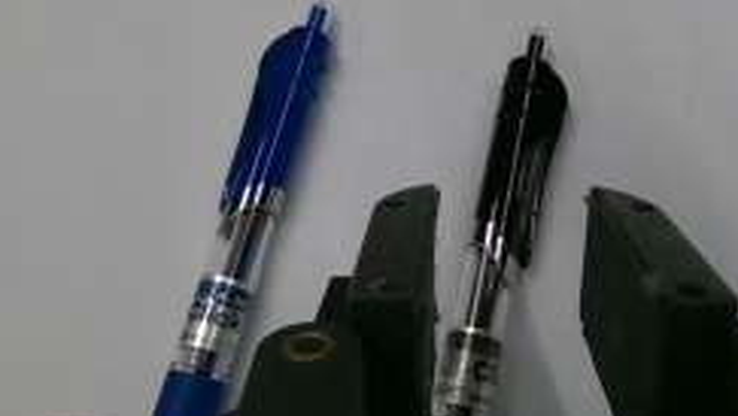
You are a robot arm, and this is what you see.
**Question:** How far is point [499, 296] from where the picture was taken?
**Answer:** approx. 0.138 meters

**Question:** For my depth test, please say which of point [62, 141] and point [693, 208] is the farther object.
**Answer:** point [62, 141]

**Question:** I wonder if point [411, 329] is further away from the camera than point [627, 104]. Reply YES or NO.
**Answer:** NO

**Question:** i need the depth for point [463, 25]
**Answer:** approx. 0.172 meters

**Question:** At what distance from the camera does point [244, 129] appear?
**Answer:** approx. 0.160 meters

